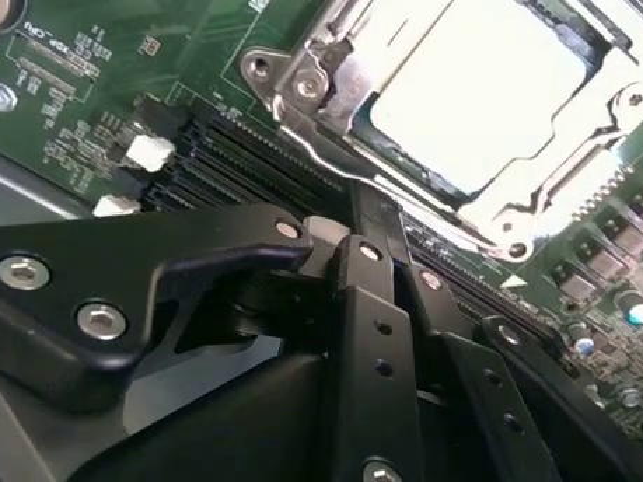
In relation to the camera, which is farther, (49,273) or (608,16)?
(608,16)

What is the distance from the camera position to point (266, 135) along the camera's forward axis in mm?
154

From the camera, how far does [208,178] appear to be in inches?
6.24

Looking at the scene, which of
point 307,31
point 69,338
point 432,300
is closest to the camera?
point 69,338

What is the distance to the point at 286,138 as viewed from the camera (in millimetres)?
152

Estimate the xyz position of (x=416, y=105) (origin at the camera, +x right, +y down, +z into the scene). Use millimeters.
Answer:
(24, -35, 142)

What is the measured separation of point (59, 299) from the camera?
0.070 m

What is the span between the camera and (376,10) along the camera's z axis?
13.1 cm

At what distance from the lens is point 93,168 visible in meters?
0.160

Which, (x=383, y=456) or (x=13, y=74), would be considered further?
(x=13, y=74)

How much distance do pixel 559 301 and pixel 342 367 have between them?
130 mm

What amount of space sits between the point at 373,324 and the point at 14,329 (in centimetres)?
5.3

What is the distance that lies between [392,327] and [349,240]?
0.031m

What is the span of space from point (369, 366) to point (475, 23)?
9.1cm

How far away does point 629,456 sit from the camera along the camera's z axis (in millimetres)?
93

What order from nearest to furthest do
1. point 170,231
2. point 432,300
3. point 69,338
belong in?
point 69,338, point 170,231, point 432,300

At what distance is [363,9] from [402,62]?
16mm

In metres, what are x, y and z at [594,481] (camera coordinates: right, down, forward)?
(0.046, 0.040, 0.091)

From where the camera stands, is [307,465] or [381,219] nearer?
[307,465]

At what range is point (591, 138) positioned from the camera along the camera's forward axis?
0.486 ft

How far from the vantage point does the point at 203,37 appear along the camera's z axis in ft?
0.462

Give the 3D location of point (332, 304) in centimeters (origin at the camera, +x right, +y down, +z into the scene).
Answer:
(0.2, 1.1, 10.0)

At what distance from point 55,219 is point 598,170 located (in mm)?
157
